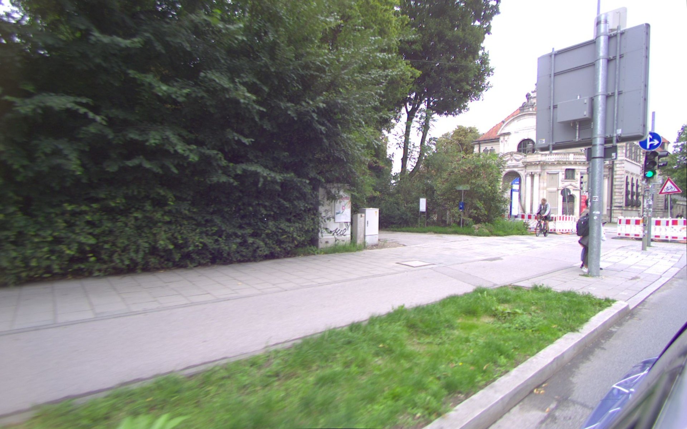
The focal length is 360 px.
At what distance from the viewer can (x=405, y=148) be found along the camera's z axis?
72.3 feet

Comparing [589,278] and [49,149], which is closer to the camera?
[49,149]

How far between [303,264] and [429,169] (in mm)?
15776

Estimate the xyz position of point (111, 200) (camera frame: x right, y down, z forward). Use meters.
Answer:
(-3.83, -0.17, 5.98)

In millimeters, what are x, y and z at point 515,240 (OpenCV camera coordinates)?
(6960, 1134, 14047)

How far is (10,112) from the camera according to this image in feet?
15.9

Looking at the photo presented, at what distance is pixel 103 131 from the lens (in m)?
5.56

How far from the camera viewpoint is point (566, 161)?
1672 inches

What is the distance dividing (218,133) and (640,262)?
36.7 feet

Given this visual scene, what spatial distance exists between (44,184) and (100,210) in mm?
921

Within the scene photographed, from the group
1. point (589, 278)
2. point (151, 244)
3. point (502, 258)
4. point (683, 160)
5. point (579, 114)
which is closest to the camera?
point (151, 244)

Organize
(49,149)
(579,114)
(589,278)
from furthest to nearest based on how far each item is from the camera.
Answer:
(579,114) → (589,278) → (49,149)

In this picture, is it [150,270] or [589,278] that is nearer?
[150,270]

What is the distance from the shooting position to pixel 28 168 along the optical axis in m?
5.05

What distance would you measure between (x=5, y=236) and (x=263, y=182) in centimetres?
432

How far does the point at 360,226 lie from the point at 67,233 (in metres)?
7.42

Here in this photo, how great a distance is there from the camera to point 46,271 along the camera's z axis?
592 centimetres

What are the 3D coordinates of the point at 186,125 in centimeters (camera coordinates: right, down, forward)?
(-337, -181, 787)

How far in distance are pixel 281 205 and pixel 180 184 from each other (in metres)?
2.40

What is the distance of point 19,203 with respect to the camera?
600 cm

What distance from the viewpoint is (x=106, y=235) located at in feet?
19.8

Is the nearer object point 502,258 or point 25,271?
point 25,271

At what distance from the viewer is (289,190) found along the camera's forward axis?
8897 millimetres
